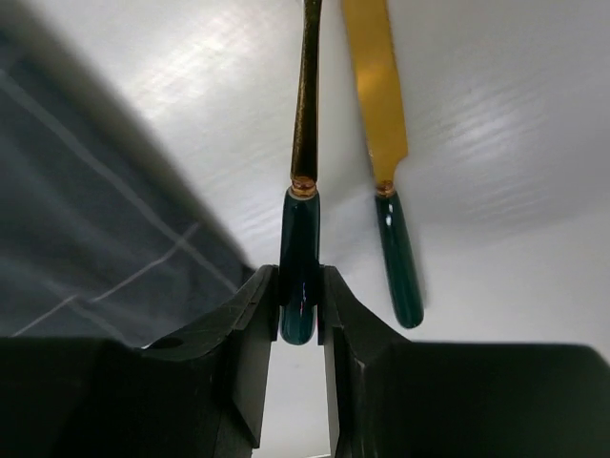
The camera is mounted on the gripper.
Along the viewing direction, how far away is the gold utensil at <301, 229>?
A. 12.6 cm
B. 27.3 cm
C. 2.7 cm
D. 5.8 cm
A

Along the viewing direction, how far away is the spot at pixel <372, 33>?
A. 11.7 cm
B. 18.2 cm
A

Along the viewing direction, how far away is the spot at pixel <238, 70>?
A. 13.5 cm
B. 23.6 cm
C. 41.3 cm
A

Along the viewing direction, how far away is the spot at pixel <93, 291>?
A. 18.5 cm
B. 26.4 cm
A

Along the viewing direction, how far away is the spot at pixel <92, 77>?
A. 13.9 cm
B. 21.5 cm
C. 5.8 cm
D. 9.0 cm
A

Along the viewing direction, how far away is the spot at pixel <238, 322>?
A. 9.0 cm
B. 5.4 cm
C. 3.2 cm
A

